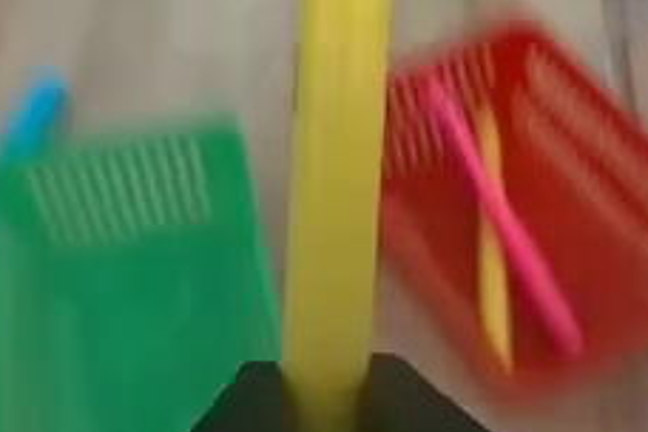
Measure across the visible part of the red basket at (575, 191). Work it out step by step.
True size ≈ 15.2 cm
Edge pixels: (425, 57), (647, 349)
Size in the image = √((647 − 425)² + (349 − 57)²) = 367 px
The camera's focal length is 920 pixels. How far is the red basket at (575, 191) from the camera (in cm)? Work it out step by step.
Depth = focal length × true size / size in the image = 920 × 15.2 / 367 = 38.1 cm
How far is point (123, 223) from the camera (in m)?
0.421
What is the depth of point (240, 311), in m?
0.403
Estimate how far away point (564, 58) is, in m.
0.391
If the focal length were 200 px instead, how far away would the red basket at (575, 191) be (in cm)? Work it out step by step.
Depth = focal length × true size / size in the image = 200 × 15.2 / 367 = 8.3 cm
